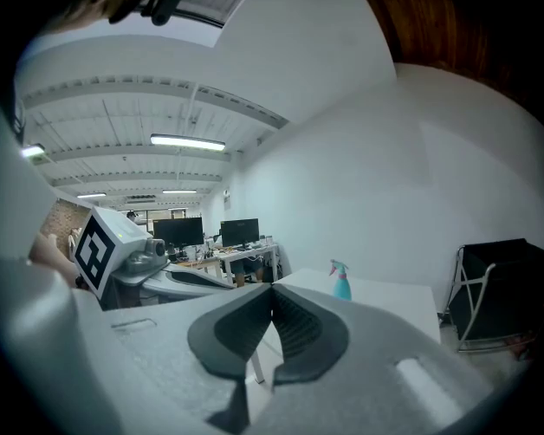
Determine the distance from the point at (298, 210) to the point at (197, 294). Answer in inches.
Around 68.0 inches, point to point.
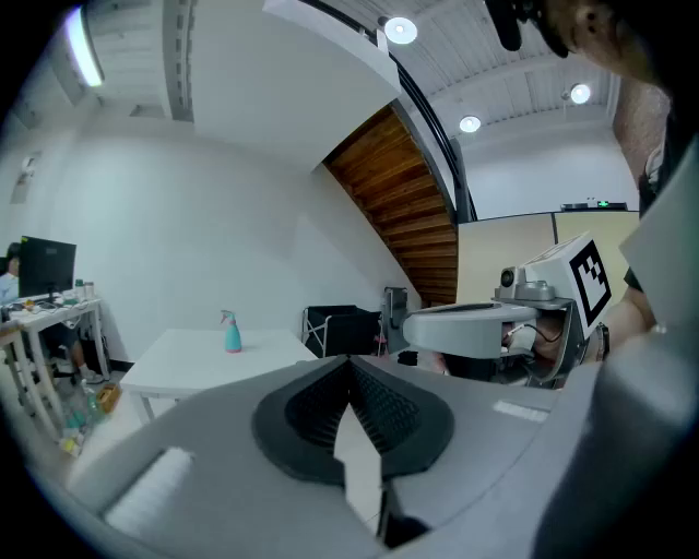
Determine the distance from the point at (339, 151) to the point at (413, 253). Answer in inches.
Around 76.5 inches, point to point.
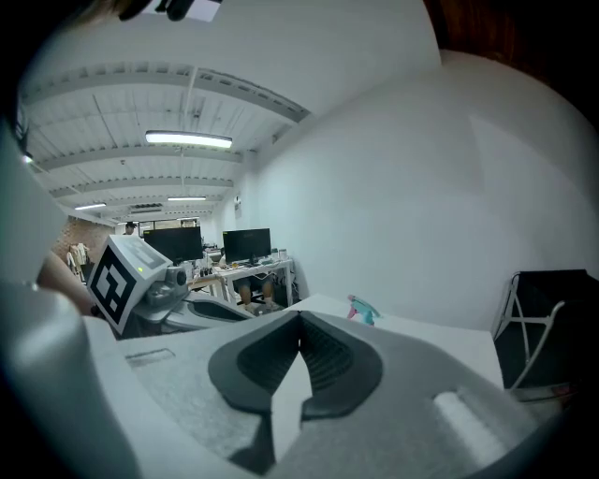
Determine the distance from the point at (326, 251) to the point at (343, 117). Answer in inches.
Around 56.7 inches, point to point.
